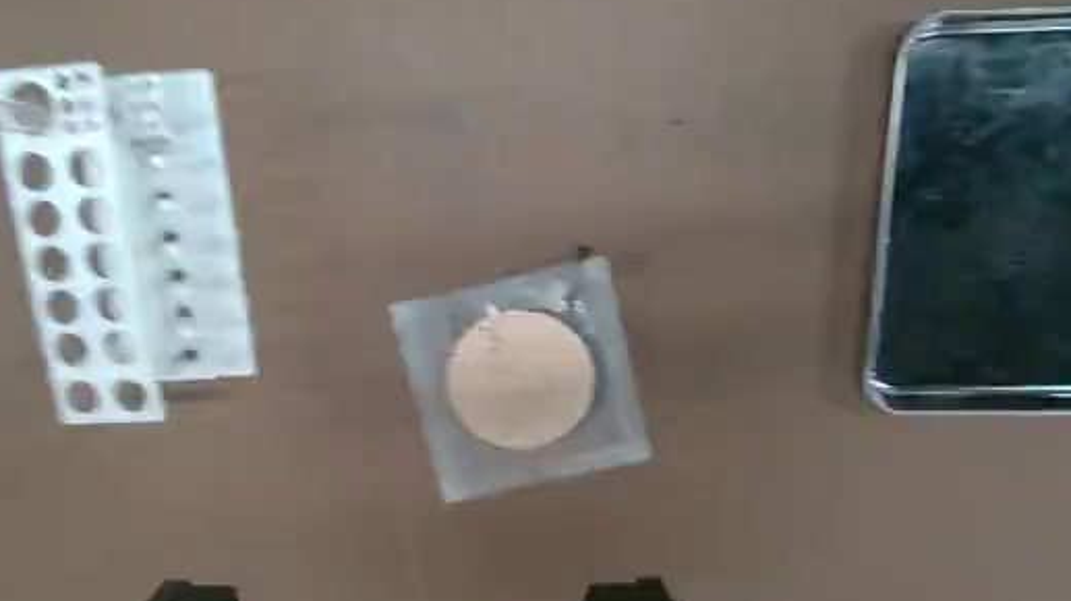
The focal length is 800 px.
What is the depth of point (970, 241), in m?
0.54
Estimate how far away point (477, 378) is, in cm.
45.9
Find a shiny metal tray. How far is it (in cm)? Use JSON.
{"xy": [997, 291], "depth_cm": 54.6}
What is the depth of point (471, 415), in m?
0.47
